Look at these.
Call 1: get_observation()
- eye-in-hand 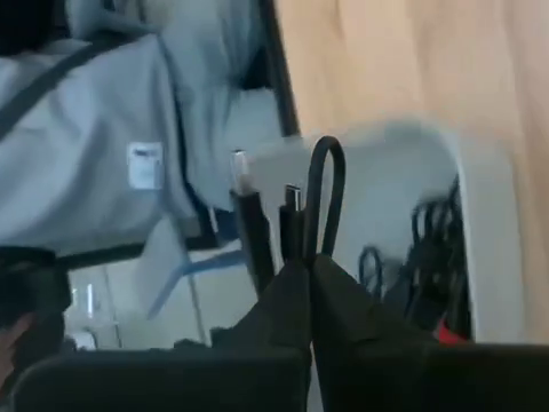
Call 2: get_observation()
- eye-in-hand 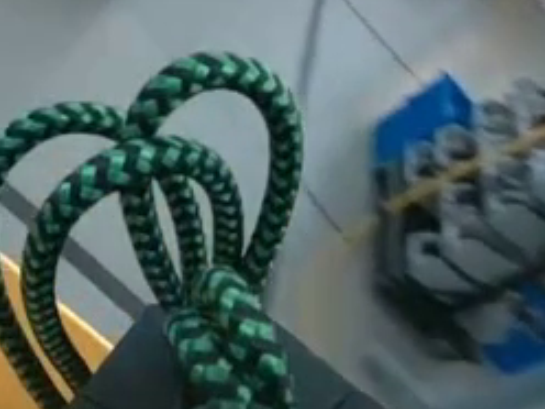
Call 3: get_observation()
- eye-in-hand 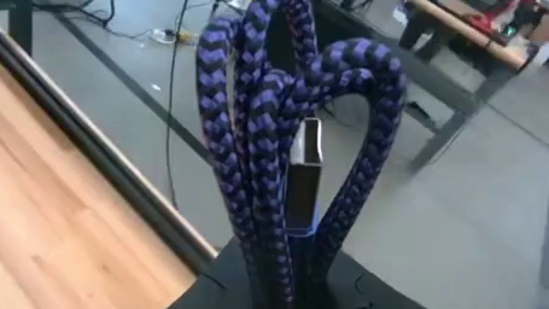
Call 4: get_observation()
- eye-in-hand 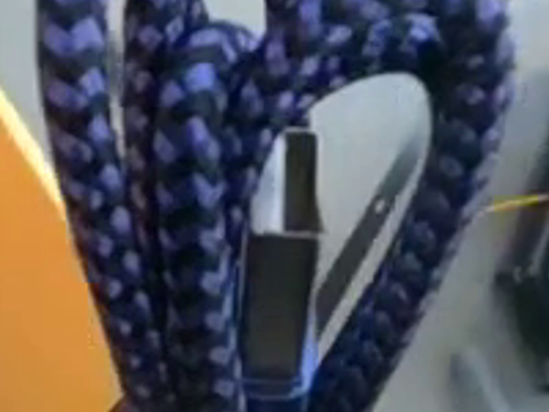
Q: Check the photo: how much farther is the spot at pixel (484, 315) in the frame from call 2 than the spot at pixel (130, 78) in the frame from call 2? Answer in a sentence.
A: The depth of the spot at pixel (484, 315) in the frame from call 2 exceeds that of the spot at pixel (130, 78) in the frame from call 2 by 52.4 cm.
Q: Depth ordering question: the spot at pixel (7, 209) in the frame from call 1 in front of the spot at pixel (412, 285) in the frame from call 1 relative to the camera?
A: No
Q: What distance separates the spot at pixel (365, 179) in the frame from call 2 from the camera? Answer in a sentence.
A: Seen from the camera, the spot at pixel (365, 179) in the frame from call 2 lies at a depth of 329.5 cm.
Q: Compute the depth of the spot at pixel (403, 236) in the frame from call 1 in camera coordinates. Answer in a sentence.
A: The spot at pixel (403, 236) in the frame from call 1 sits 24.1 cm from the camera.
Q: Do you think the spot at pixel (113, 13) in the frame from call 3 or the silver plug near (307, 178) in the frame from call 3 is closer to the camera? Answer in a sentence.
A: In the depth comparison of the spot at pixel (113, 13) in the frame from call 3 and the silver plug near (307, 178) in the frame from call 3, the closer one is the silver plug near (307, 178) in the frame from call 3.
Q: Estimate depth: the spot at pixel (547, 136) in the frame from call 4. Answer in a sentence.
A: From the lens, the spot at pixel (547, 136) in the frame from call 4 is about 308.4 cm away.
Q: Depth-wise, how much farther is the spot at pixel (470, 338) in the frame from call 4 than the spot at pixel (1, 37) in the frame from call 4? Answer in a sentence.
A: From the camera, the spot at pixel (470, 338) in the frame from call 4 is more distant than the spot at pixel (1, 37) in the frame from call 4 by 110.0 cm.
